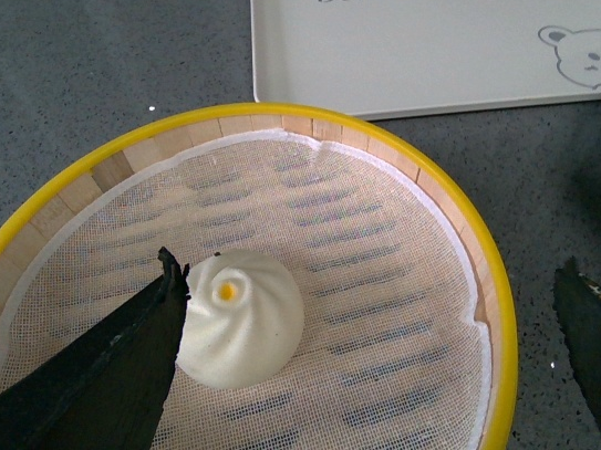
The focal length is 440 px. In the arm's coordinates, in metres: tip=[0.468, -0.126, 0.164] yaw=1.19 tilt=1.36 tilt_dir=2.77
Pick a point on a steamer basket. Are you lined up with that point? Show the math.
Steamer basket: pixel (501, 300)
Going straight down, the gripper lands at: (355, 437)
Gap right in the image ≈ 0.055 m
Gap up in the image ≈ 0.034 m
Image right, in the arm's axes = (cos(yaw), sin(yaw)) = (cos(1.19), sin(1.19)) = (0.372, 0.928)
Image up, in the arm's axes = (-sin(yaw), cos(yaw)) = (-0.928, 0.372)
Move = gap right * image right + gap up * image up = 0.055 * (0.372, 0.928) + 0.034 * (-0.928, 0.372) = (-0.011, 0.064) m
Goal = tip + move = (0.468, -0.126) + (-0.011, 0.064) = (0.457, -0.062) m
Length of the move = sqrt((-0.011)^2 + 0.064^2) = 0.065 m
Lined up (within 0.02 m)? 0.065 >= 0.02, so no
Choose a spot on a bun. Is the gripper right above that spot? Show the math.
Bun: pixel (242, 320)
Going straight down, the gripper lands at: (355, 437)
Gap right in the image ≈ -0.042 m
Gap up in the image ≈ 0.029 m
Image right, in the arm's axes = (cos(yaw), sin(yaw)) = (cos(1.19), sin(1.19)) = (0.372, 0.928)
Image up, in the arm's axes = (-sin(yaw), cos(yaw)) = (-0.928, 0.372)
Move = gap right * image right + gap up * image up = -0.042 * (0.372, 0.928) + 0.029 * (-0.928, 0.372) = (-0.043, -0.028) m
Goal = tip + move = (0.468, -0.126) + (-0.043, -0.028) = (0.425, -0.154) m
Length of the move = sqrt((-0.043)^2 + (-0.028)^2) = 0.051 m
Lined up (within 0.02 m)? 0.051 >= 0.02, so no
